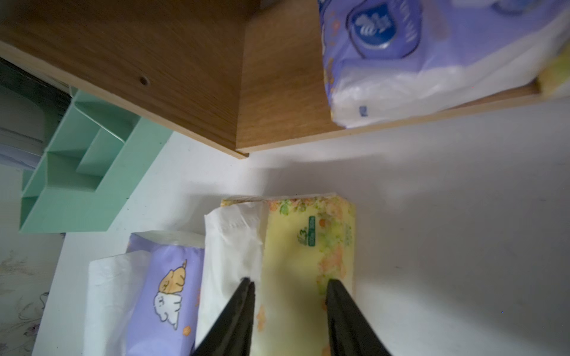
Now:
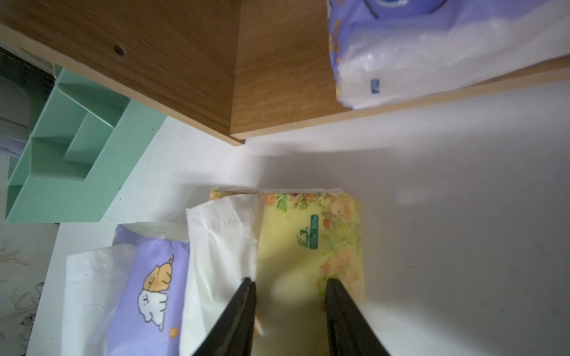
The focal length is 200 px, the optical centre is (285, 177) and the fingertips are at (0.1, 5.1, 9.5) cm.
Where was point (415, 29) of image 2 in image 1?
[392, 70]
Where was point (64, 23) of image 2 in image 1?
[102, 62]
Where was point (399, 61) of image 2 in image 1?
[381, 94]
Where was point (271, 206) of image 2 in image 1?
[274, 211]
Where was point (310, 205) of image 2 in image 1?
[308, 208]
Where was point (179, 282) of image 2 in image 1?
[192, 284]
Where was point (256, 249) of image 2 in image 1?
[261, 250]
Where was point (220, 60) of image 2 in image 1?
[227, 82]
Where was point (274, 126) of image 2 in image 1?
[276, 141]
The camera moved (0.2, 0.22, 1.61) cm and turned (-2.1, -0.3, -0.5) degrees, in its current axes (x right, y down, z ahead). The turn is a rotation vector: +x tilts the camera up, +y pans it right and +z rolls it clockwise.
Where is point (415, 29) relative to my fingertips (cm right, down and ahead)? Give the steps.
Match in image 1: (392, 70)
Lens distortion: small
With the camera's turn undone = (392, 70) rotated by (2.1, 0.3, 0.5) degrees = (397, 61)
Parallax in y = 61 - 29 = 32 px
Pixels from centre = 61 - 177 = -116 px
Depth = (focal length · move down - pixels from centre · move ahead) / parallax = (200 · 0.22 - (-116) · 1.61) / 32 = (44 - (-186.76)) / 32 = 230.76 / 32 = 7.2 cm
Right of the camera ≈ 4.7 cm
Down from the camera ≈ -5.0 cm
From the fingertips = (right, down, depth) - fingertips = (4.7, -5.0, 7.2) - (0.1, 5.1, 9.5) = (4.6, -10.1, -2.3) cm
Between the fingers? no
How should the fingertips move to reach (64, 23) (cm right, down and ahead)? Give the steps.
Match in image 1: (102, 62)
Lens distortion: small
With the camera's turn undone = (102, 62) rotated by (2.1, 0.3, 0.5) degrees = (101, 51)
Parallax in x = 101 - 64 = 37 px
Pixels from centre = 101 - 285 = -184 px
Depth = (focal length · move right - pixels from centre · move ahead) / parallax = (200 · 0.2 - (-184) · 1.61) / 37 = (40 - (-296.24)) / 37 = 336.24 / 37 = 9.1 cm
Right of the camera ≈ -10.1 cm
Down from the camera ≈ -6.5 cm
From the fingertips = (right, down, depth) - fingertips = (-10.1, -6.5, 9.1) - (0.1, 5.1, 9.5) = (-10.2, -11.6, -0.4) cm
Between the fingers? no
